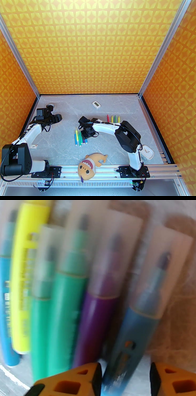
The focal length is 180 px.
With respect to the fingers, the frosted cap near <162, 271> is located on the right.
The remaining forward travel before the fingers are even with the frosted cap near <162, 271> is 0.5 centimetres.
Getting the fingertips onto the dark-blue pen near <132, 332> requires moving 0.3 centimetres to the right, 2.8 centimetres up and 0.2 centimetres back.
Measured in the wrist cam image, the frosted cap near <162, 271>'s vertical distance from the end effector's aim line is 5.4 centimetres up.
